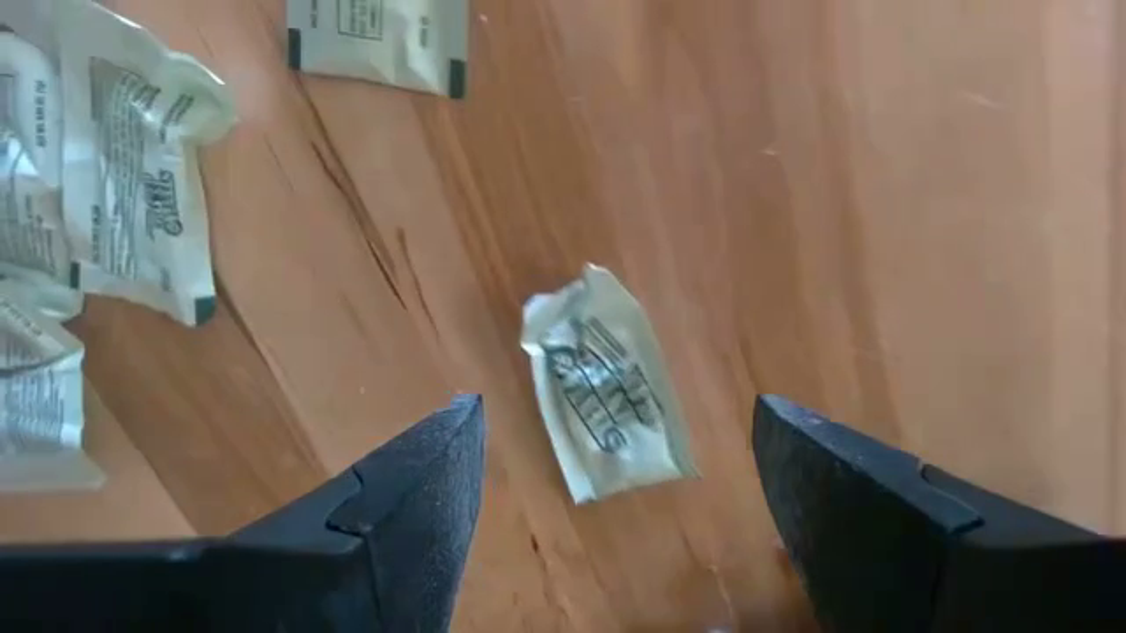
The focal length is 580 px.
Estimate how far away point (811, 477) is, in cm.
8.5
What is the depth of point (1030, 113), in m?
0.113
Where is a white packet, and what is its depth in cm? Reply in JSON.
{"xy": [588, 340], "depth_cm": 13.2}
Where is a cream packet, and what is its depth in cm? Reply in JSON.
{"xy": [393, 43], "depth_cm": 10.9}
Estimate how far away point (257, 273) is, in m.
0.127
